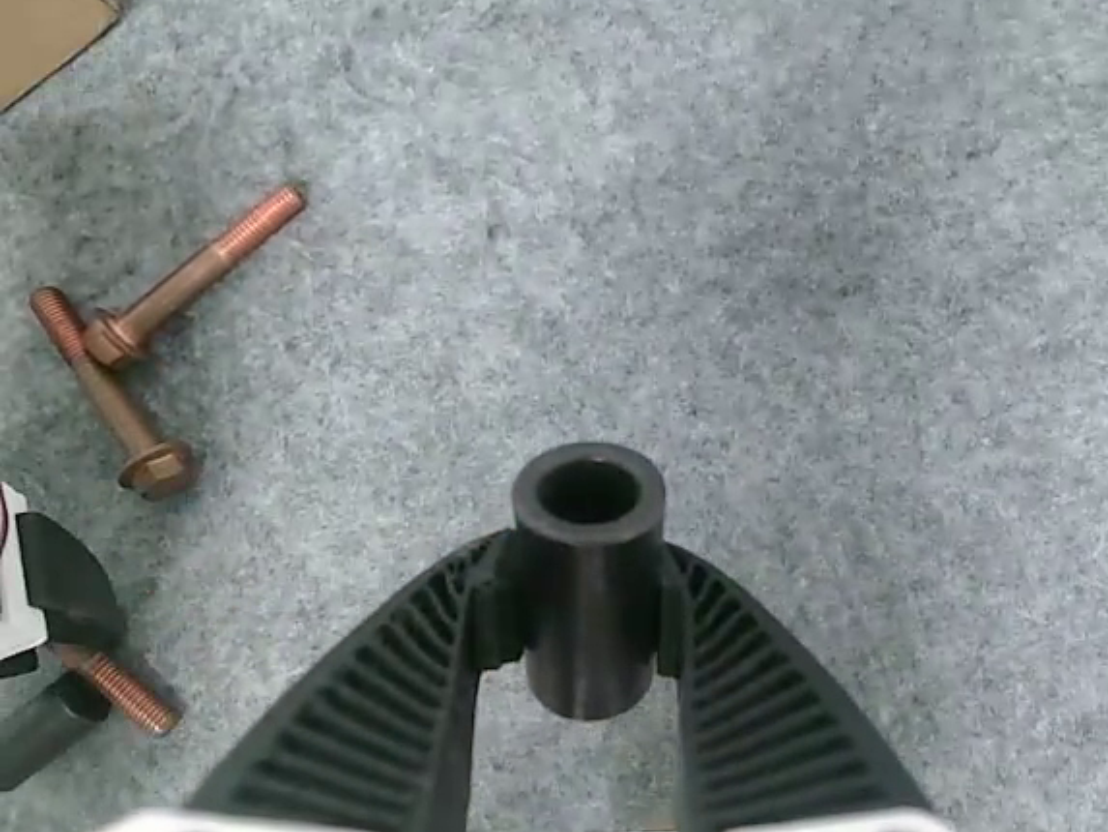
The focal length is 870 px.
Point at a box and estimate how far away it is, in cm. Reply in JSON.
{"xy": [58, 8], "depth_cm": 25.5}
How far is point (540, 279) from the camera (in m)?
0.266
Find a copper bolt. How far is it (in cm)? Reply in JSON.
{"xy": [118, 337], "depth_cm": 25.5}
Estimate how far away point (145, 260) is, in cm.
27.2
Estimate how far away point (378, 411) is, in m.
0.265
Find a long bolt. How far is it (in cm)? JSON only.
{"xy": [118, 685], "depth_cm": 25.4}
